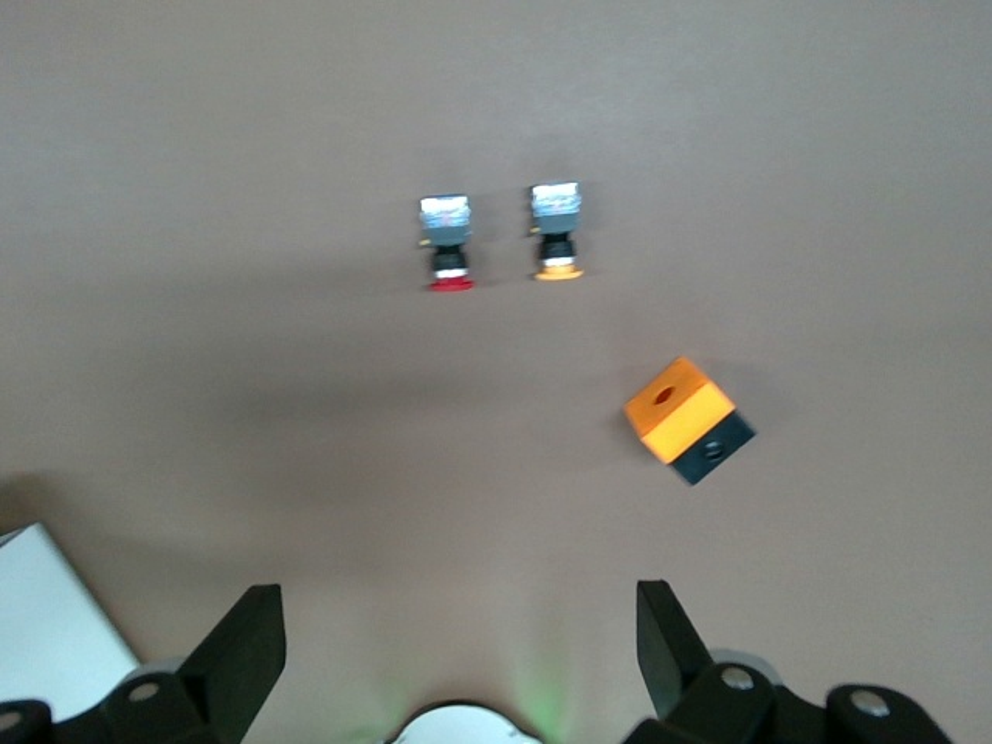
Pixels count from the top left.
the block at [684, 417] lateral position vs fingertips: 16 cm right
the block at [684, 417] z-depth: 49 cm
